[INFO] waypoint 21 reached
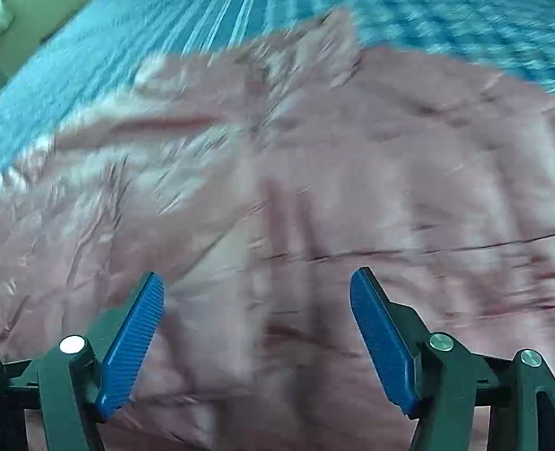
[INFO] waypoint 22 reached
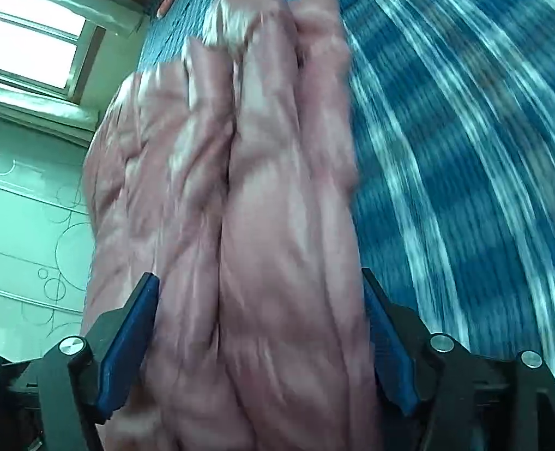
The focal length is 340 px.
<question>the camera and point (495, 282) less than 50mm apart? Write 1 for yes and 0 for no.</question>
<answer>0</answer>
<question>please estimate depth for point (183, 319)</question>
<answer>112mm</answer>
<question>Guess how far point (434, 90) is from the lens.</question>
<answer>140mm</answer>
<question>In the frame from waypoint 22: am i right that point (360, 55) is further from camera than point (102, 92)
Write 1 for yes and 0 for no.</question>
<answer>0</answer>
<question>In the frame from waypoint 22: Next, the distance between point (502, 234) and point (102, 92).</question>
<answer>2563mm</answer>
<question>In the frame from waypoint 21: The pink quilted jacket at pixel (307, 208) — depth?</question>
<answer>185mm</answer>
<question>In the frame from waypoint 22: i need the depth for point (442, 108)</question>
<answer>135mm</answer>
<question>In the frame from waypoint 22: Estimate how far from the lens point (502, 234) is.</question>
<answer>106mm</answer>
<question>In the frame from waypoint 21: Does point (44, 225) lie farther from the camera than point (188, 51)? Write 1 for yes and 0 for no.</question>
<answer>0</answer>
